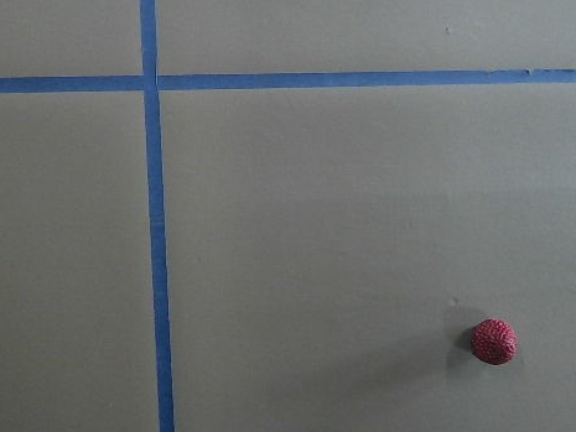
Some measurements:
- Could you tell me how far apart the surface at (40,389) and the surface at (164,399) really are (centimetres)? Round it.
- 8 cm
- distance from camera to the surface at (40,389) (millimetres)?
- 372 mm
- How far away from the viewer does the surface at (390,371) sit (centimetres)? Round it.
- 41 cm
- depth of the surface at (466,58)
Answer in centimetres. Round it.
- 40 cm
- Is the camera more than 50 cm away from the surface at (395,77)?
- no
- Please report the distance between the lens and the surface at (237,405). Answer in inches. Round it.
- 15 in
